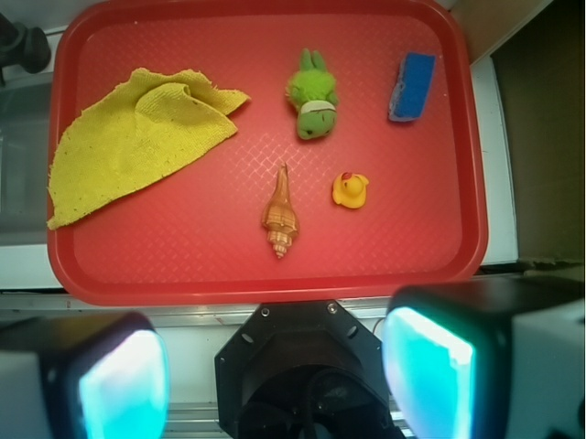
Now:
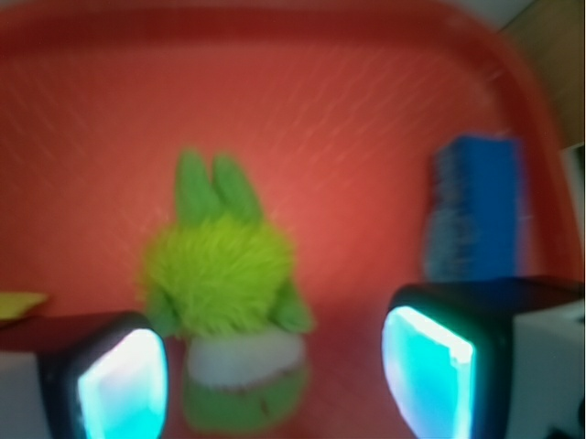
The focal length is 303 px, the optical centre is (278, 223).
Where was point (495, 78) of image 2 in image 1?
[440, 30]
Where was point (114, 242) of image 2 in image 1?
[272, 87]
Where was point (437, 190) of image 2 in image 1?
[399, 77]
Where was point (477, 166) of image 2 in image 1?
[412, 63]
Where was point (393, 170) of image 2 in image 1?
[381, 69]
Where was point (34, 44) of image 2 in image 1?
[239, 13]
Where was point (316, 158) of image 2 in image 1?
[348, 62]
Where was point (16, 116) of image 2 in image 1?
[234, 41]
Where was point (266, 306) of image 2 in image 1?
[326, 92]
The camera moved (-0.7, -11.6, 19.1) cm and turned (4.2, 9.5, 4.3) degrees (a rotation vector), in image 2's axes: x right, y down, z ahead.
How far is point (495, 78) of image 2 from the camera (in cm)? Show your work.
Match in image 1: (440, 30)
Lens distortion: too large to triangulate
Depth by eye ~ 14.2 cm
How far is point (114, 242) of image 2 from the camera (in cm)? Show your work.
Match in image 1: (272, 87)
Lens distortion: small
Corrected for the turn = (272, 87) rotated by (-4.2, -9.5, -4.3) degrees = (213, 113)
Shift in y = 113 - 242 = -129 px
Pixels from centre = 113 - 223 = -110 px
Depth = (focal length * move down - pixels from centre * move ahead) / shift = (303 * (-11.6) - (-110) * 19.1) / (-129) = (-3514.8 - (-2101)) / (-129) = -1413.8 / (-129) = 11.0 cm
